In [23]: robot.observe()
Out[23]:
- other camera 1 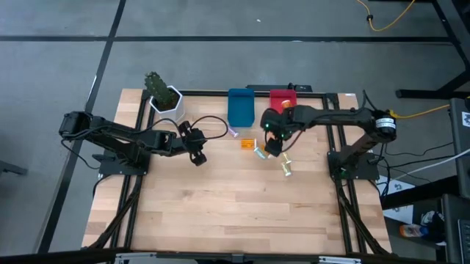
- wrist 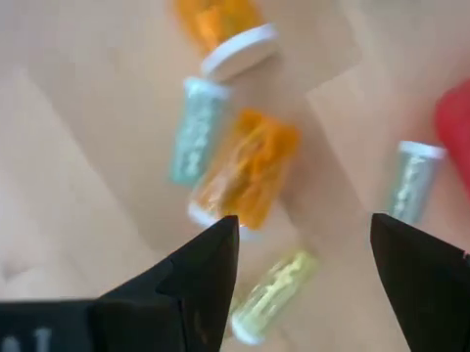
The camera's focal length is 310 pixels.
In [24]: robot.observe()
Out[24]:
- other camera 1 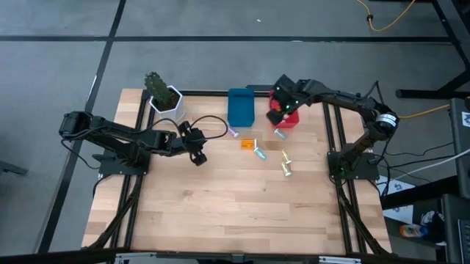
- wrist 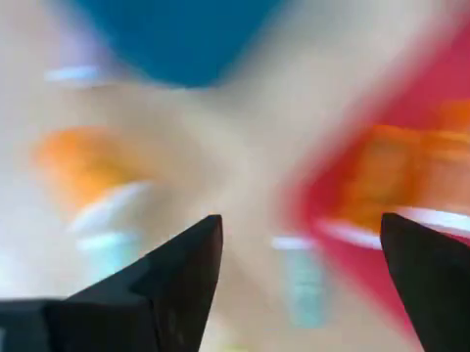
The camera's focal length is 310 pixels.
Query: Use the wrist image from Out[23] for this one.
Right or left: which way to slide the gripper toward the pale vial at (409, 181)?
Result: right
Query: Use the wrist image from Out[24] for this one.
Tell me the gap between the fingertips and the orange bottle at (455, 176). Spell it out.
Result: six inches
